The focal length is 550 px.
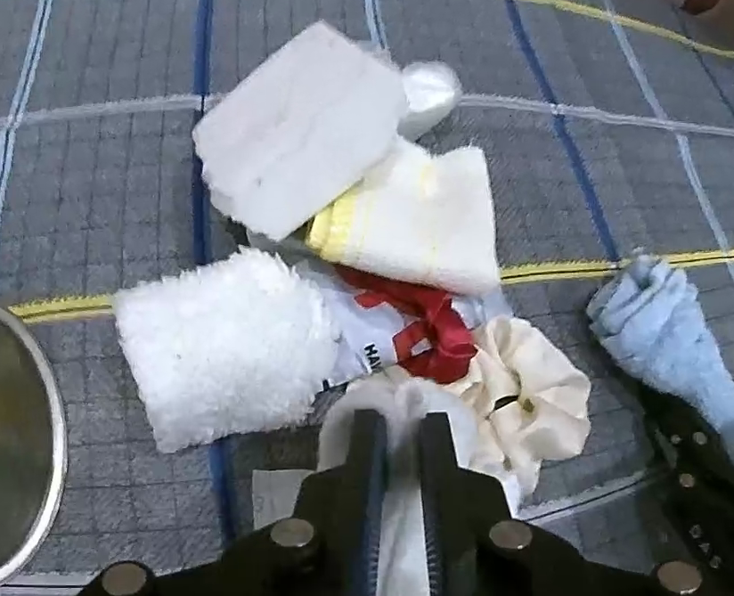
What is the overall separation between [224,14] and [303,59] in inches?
5.17

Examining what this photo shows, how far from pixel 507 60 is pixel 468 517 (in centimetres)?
30.9

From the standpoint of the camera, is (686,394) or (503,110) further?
(503,110)

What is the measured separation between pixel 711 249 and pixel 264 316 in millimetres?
282

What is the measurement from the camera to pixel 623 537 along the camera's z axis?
210mm

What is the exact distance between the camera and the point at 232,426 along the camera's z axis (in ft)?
0.588

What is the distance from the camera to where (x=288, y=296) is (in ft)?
0.584

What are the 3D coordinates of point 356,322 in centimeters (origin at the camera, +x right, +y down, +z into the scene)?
(-0.4, 0.9, 20.5)

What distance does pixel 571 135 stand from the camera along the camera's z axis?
11.95 inches

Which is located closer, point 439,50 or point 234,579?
point 234,579

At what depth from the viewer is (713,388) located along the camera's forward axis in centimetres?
21.6

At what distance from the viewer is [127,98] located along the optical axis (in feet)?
0.815

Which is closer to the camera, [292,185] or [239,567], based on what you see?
[239,567]

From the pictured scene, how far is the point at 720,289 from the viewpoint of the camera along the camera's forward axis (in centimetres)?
28.6

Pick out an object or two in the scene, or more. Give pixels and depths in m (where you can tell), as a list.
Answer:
- red ribbon bow (436, 333): 0.196 m
- fluffy white towel (222, 342): 0.167 m
- thin white cloth (400, 591): 0.125 m
- clear crumpled plastic bag (359, 336)
- white folded block (293, 128): 0.175 m

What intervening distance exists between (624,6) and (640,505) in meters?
0.395

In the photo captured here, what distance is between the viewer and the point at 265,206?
0.176 m

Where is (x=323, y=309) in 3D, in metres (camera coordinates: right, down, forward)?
(-0.015, 0.004, 0.186)
